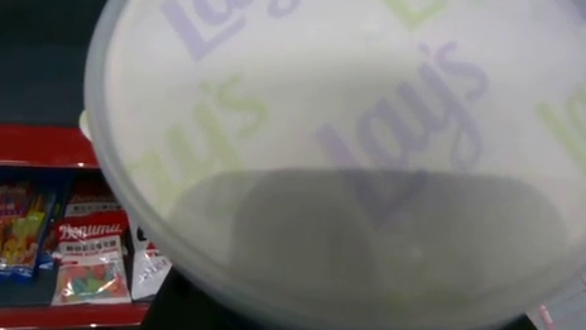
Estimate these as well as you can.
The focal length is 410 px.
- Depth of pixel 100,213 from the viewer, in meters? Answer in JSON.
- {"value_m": 0.785}
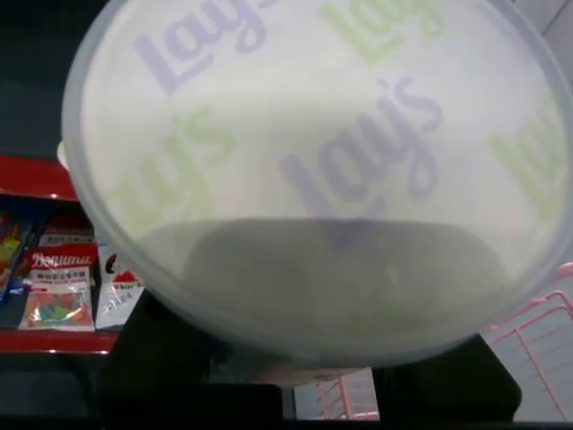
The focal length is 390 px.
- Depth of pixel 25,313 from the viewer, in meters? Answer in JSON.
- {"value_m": 0.673}
